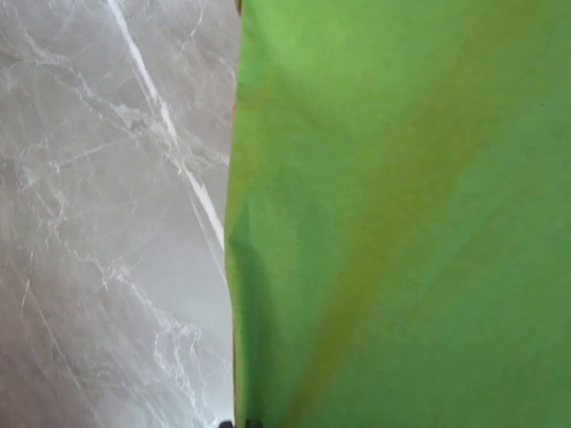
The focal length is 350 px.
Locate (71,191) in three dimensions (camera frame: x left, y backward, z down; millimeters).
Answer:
(128, -197, -13)

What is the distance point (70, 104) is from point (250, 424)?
0.20 meters

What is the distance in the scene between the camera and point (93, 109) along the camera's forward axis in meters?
0.20

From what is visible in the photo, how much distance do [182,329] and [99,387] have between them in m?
0.06

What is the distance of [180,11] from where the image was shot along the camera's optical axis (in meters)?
0.19

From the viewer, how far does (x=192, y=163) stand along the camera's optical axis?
0.18m

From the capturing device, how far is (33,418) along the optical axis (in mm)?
187

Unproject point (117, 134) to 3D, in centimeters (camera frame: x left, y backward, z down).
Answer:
(9.7, -19.4, -4.2)

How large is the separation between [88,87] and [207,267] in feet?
0.41

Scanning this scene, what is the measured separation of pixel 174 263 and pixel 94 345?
0.07 meters

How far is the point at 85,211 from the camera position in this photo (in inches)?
7.63

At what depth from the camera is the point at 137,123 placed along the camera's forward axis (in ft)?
0.63

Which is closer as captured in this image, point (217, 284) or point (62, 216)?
point (217, 284)

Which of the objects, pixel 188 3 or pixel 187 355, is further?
pixel 188 3

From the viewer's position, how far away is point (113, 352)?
0.18 meters

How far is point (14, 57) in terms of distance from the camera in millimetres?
214
